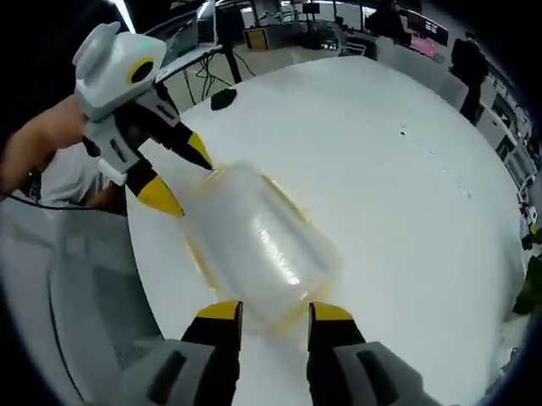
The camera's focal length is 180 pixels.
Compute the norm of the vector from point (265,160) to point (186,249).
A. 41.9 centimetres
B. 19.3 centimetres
B
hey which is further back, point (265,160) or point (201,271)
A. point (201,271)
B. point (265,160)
B
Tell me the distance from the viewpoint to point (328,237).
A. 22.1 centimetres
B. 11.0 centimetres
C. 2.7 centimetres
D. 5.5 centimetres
A
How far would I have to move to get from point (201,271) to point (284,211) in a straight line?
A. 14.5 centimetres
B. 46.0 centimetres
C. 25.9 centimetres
A
